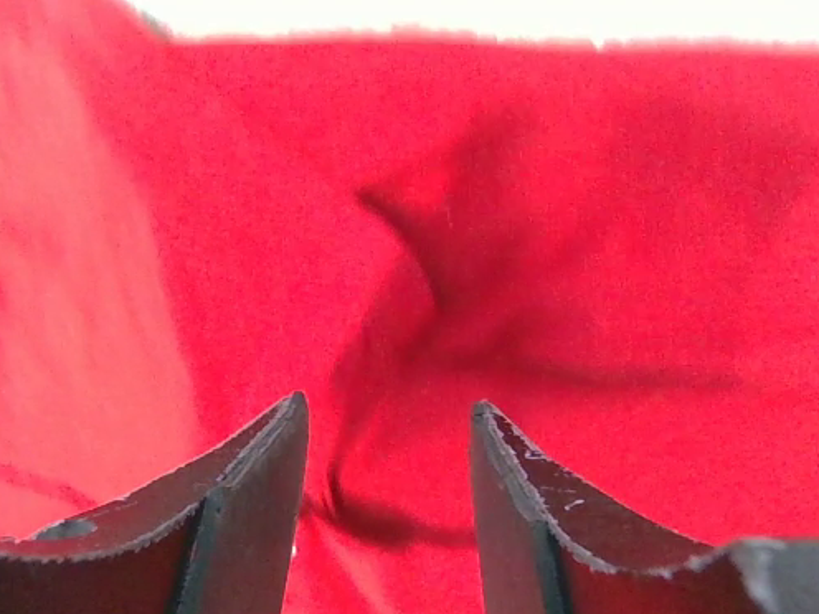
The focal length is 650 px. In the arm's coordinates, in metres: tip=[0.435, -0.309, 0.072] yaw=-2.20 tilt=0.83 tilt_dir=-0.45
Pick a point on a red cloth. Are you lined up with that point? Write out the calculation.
Red cloth: at (669, 253)
Where the gripper would land, going straight down: (423, 388)
Gap right in the picture ≈ 0.068 m
Gap up in the picture ≈ 0.041 m
Picture right, in the arm's axes = (cos(yaw), sin(yaw)) = (cos(-2.20), sin(-2.20)) = (-0.589, -0.808)
Picture up, in the arm's axes = (-sin(yaw), cos(yaw)) = (0.808, -0.589)
Move = gap right × picture right + gap up × picture up = 0.068 × (-0.589, -0.808) + 0.041 × (0.808, -0.589) = (-0.007, -0.079) m
New position = tip + move = (0.435, -0.309) + (-0.007, -0.079) = (0.428, -0.388) m
Length of the move = √((-0.007)² + (-0.079)²) = 0.079 m
Lined up (within 0.02 m)? 0.079 ≥ 0.02, so no
